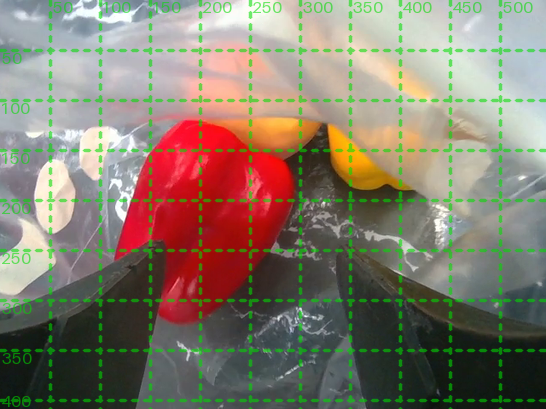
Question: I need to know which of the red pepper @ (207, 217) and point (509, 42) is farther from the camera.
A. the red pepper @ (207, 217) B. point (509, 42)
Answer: B

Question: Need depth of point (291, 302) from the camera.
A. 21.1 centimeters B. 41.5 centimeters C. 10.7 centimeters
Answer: A

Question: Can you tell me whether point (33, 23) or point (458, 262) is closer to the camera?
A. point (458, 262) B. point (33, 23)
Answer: A

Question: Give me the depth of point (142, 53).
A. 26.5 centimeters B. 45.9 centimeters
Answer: A

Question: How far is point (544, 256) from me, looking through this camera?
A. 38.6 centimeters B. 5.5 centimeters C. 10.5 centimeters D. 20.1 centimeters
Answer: D

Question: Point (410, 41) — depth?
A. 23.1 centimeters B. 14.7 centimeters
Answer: A

